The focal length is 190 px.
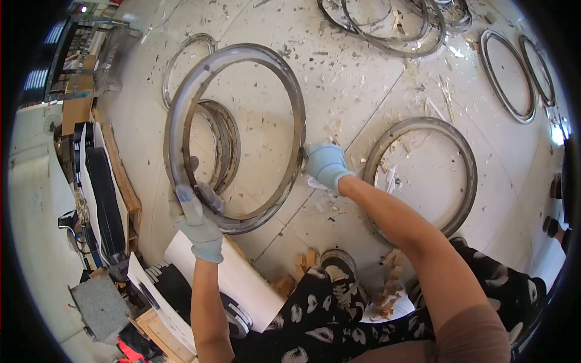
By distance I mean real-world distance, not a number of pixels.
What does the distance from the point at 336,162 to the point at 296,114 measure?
15.2cm

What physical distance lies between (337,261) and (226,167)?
0.431 m

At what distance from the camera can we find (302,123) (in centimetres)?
45.6

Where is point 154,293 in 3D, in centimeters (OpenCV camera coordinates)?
(-52.9, 42.9, 46.6)

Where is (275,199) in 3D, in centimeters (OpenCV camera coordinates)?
(-3.8, 3.9, 41.4)

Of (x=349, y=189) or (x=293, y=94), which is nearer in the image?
(x=349, y=189)

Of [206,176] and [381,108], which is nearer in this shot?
[381,108]

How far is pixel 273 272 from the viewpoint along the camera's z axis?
0.599m

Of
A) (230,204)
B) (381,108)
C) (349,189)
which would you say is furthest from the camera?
(230,204)

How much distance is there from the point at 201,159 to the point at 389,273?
29.05 inches

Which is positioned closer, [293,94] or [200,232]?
[200,232]

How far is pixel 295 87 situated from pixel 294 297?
18.00 inches

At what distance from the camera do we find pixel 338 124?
448 millimetres

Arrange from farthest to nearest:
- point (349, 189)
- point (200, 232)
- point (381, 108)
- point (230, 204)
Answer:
point (230, 204), point (381, 108), point (349, 189), point (200, 232)

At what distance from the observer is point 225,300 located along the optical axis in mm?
546

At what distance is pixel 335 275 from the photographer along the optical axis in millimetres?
456

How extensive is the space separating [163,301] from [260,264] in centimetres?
42.2

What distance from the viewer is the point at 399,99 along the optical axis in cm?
38.3

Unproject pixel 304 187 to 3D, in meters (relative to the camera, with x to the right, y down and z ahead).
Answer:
(0.031, 0.016, 0.503)

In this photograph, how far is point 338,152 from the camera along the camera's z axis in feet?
1.336

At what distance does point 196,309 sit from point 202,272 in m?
0.084

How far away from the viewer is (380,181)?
1.427 feet

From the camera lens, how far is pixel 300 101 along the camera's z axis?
422 mm
